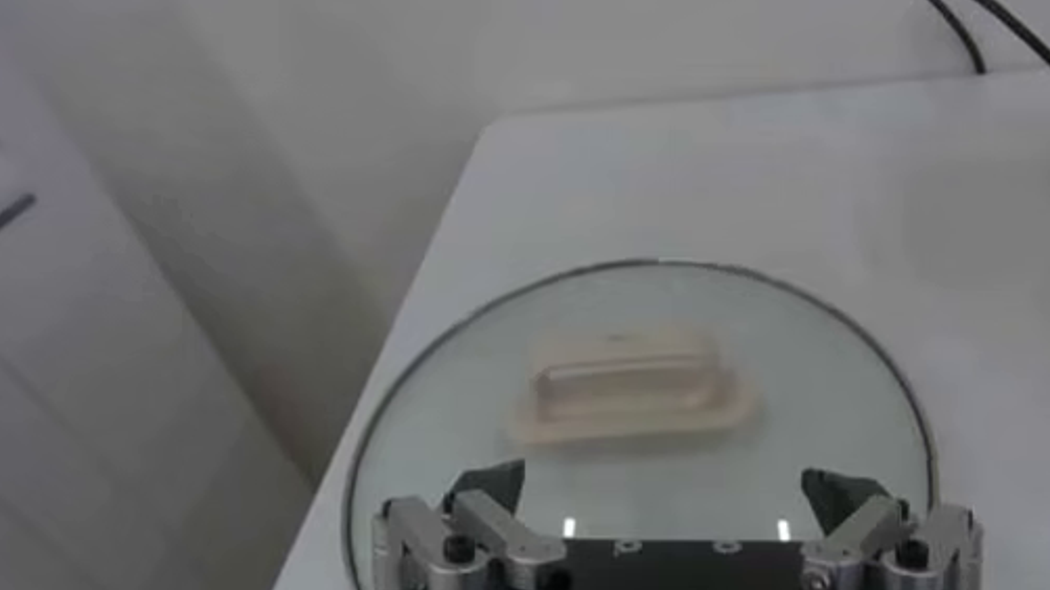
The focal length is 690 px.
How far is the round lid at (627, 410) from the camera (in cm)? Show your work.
True size ≈ 27.7 cm
Endpoints: (362, 445), (900, 376)
Size in pixels = √((900 - 362)² + (445 - 376)²) = 542 px
Distance from the camera = focal length × true size / size in pixels = 690 × 27.7 / 542 = 35.3 cm
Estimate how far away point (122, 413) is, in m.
0.559
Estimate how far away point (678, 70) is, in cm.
63.0
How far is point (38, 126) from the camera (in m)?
0.510
